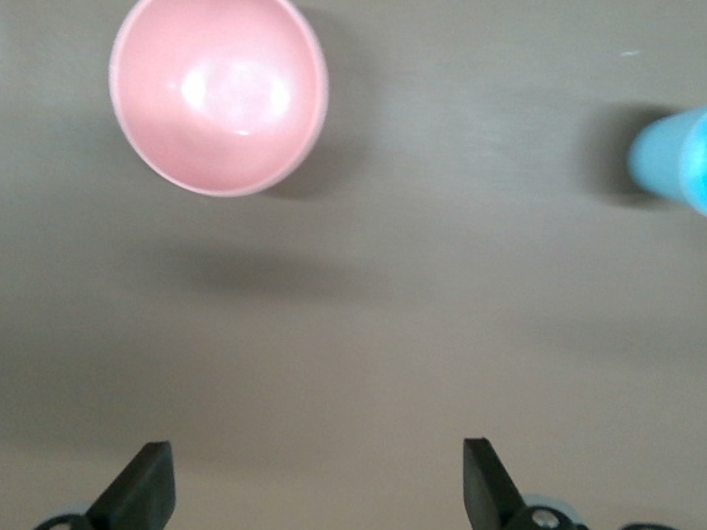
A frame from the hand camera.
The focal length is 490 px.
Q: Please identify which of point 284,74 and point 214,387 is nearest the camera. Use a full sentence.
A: Of the two, point 284,74 and point 214,387, the one nearest the camera is point 284,74.
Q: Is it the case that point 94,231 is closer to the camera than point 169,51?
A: no
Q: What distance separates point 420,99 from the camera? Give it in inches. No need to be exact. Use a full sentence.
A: In this image, the depth of point 420,99 is roughly 14 in.
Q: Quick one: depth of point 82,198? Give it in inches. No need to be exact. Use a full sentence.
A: Point 82,198 lies at roughly 15 in from the camera.
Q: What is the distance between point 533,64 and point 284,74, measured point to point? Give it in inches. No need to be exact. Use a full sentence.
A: The Euclidean distance from point 533,64 to point 284,74 measures 7 in.
